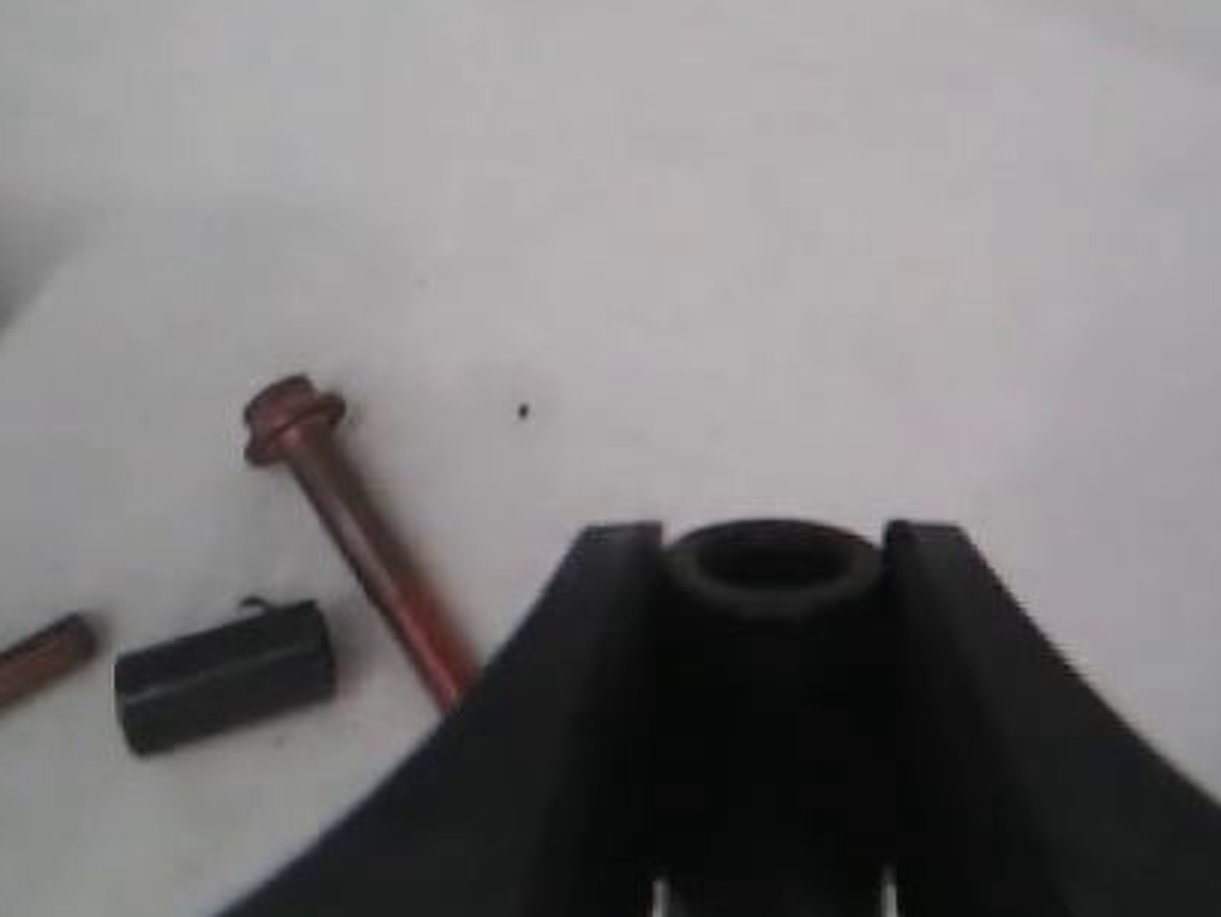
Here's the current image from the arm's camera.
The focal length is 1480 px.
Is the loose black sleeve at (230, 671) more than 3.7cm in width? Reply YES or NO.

NO

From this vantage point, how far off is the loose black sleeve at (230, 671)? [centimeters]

roughly 25.3cm

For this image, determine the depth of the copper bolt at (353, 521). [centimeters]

roughly 26.9cm

